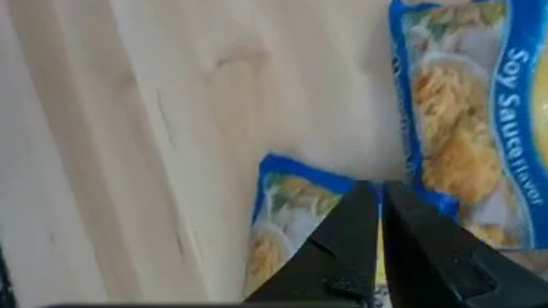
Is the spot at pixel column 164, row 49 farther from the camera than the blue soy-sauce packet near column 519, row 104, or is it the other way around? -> Farther: the spot at pixel column 164, row 49
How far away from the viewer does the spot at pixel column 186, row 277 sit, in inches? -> Approximately 12.3 in.
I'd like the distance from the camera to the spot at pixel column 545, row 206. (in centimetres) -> Maybe 21.4 cm.
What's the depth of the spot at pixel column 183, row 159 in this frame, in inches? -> Looks like 12.2 in.
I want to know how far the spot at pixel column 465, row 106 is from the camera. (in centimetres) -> 22.3 cm.
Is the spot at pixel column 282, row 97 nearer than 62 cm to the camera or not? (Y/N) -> Y
